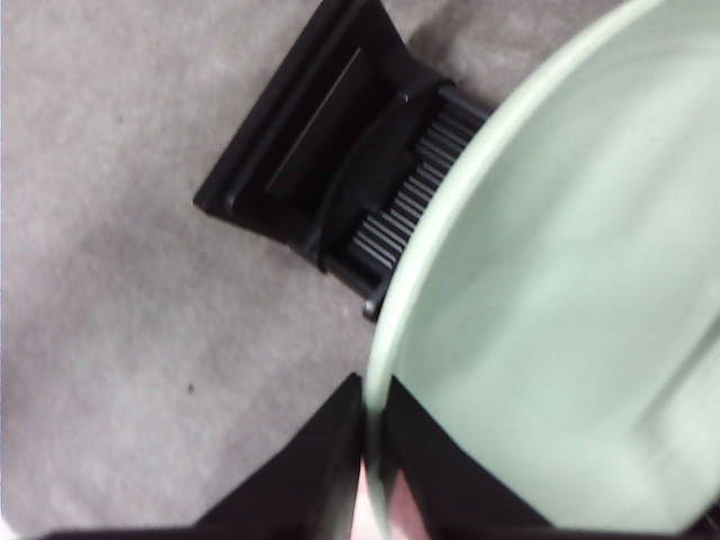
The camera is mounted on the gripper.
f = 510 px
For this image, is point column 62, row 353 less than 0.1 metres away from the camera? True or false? False
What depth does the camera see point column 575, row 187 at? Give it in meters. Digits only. 0.139
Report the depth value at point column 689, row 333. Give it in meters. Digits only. 0.193
